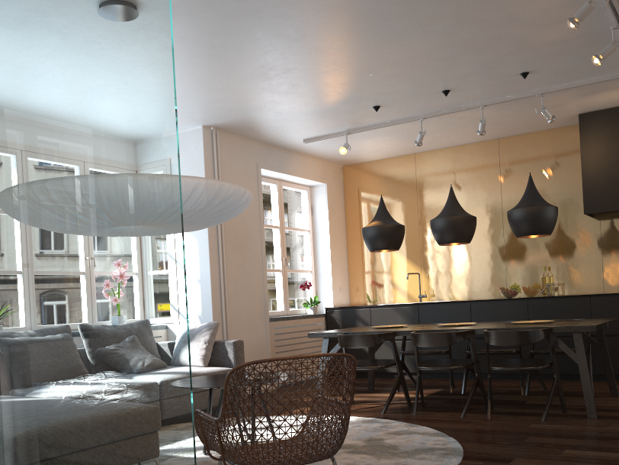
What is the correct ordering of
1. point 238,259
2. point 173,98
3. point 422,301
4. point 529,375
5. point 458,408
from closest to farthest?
point 173,98
point 458,408
point 529,375
point 238,259
point 422,301

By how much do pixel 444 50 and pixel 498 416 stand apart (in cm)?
281

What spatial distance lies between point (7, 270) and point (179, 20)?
225 centimetres

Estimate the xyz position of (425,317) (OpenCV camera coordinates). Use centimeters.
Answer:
(135, 98, 777)

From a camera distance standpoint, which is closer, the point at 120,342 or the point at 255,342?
the point at 120,342

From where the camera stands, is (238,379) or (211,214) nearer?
(238,379)

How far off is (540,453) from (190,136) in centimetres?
465

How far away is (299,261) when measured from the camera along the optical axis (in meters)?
56.1

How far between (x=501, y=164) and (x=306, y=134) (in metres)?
2.42

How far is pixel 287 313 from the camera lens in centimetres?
824

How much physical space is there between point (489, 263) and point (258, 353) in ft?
9.84

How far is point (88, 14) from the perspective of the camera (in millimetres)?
2617

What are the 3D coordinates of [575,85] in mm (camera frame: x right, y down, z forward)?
(2380, -1297, 6191)

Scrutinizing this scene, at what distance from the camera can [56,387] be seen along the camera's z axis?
2633mm

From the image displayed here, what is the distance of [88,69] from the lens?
102 inches

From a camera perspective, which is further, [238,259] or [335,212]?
[335,212]

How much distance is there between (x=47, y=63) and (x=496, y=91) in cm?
455

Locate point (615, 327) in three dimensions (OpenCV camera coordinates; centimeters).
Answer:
(306, 95, 668)

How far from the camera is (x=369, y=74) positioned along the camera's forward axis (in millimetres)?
5673

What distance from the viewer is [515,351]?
20.3 ft

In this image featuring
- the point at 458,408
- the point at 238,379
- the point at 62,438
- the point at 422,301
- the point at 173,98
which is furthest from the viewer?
the point at 422,301

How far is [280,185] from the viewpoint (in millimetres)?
8411

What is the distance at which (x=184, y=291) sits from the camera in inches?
90.2
